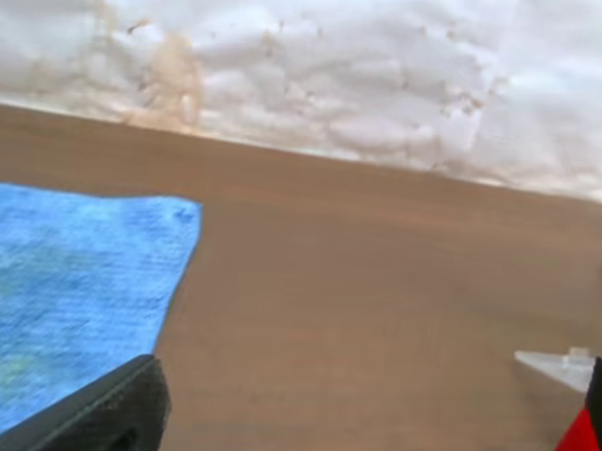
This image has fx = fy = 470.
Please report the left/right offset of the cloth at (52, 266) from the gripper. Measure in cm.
Left by 24 centimeters.
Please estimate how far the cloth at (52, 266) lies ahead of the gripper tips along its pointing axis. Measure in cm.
20 centimeters.
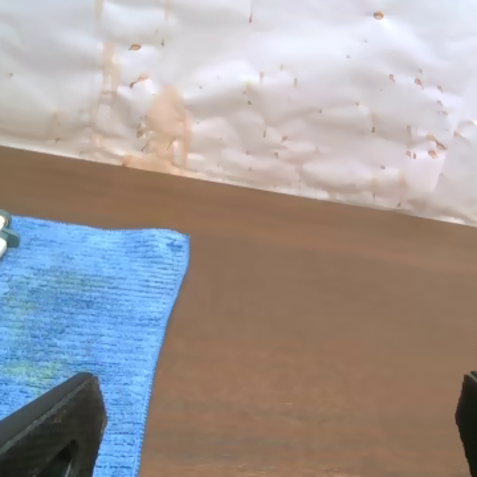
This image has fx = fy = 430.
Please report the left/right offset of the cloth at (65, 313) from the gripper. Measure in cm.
Left by 17 centimeters.
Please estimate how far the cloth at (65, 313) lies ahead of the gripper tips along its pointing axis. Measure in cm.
19 centimeters.
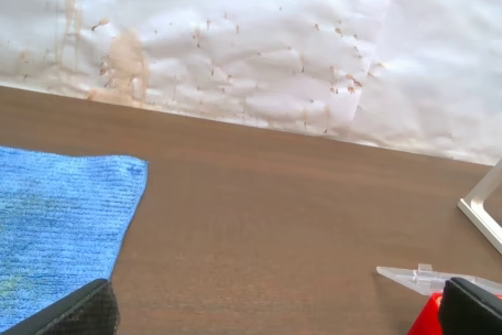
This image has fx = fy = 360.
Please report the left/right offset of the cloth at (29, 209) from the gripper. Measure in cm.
Left by 24 centimeters.
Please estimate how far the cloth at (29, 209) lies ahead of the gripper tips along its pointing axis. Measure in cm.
19 centimeters.
